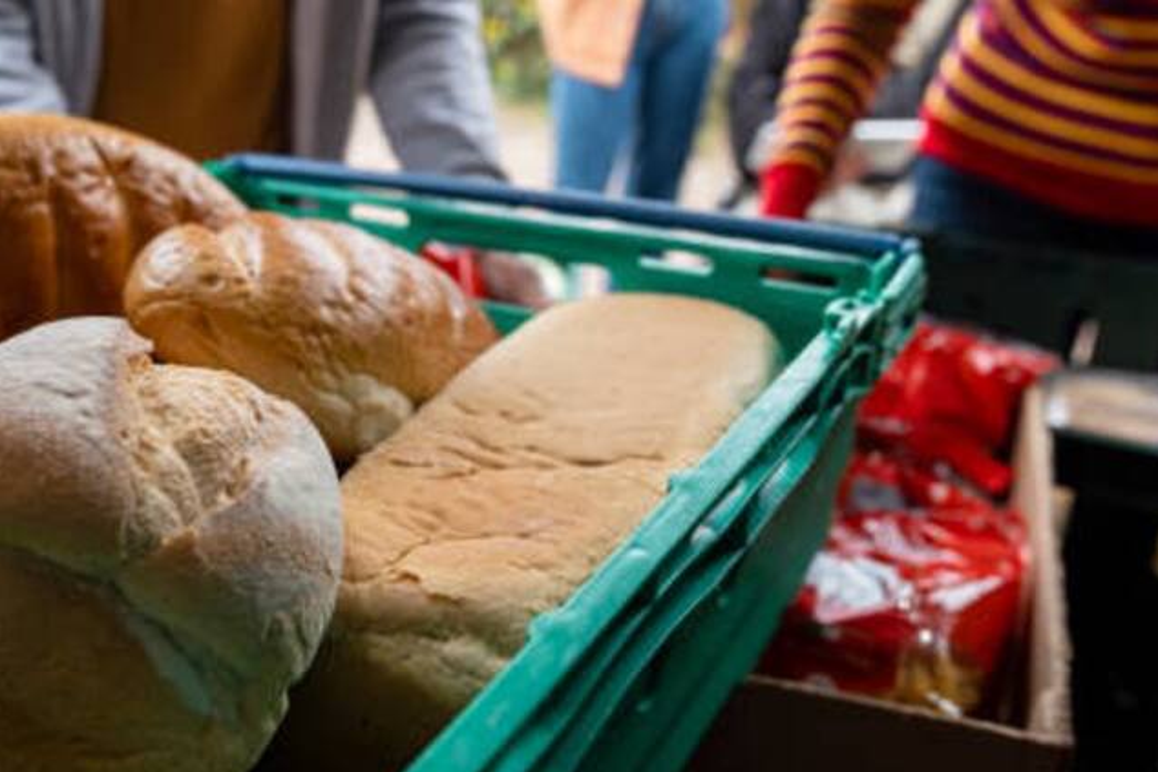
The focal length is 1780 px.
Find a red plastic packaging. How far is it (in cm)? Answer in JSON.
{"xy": [954, 402], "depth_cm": 112.5}
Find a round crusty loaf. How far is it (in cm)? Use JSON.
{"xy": [73, 615], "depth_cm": 53.7}
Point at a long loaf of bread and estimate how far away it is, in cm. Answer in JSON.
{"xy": [497, 524], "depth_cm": 64.7}
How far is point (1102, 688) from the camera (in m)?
1.203
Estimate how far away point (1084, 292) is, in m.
1.187
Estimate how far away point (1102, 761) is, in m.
1.186
